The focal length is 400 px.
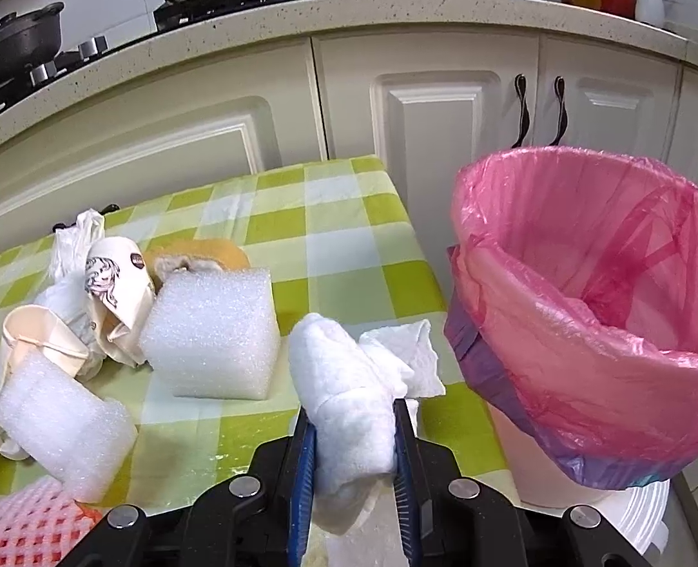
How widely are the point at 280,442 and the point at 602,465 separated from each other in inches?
7.50

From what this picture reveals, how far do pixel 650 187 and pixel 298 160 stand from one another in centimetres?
40.5

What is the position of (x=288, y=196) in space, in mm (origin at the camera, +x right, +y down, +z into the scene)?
(-64, -93, 411)

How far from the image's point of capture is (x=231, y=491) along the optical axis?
0.237 ft

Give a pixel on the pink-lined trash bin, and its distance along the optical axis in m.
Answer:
(627, 303), 0.322 m

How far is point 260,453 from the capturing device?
0.301 feet

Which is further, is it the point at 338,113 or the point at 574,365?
the point at 338,113

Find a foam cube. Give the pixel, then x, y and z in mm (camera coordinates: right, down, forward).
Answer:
[214,335], at (-69, 26, 195)

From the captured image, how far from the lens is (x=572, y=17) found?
1.183ft

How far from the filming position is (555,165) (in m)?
0.29

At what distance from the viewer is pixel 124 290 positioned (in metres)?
0.21

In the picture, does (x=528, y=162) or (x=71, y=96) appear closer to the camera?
(x=528, y=162)

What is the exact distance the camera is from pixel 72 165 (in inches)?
17.21

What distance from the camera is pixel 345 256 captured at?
1.040 feet

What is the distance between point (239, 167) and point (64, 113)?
0.852 feet

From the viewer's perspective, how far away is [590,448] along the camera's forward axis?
0.566ft

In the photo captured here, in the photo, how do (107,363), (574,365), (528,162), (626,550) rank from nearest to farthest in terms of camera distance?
(626,550), (574,365), (107,363), (528,162)

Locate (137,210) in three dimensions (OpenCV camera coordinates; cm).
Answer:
(-27.0, -9.8, 45.2)

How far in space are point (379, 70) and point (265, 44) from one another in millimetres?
138
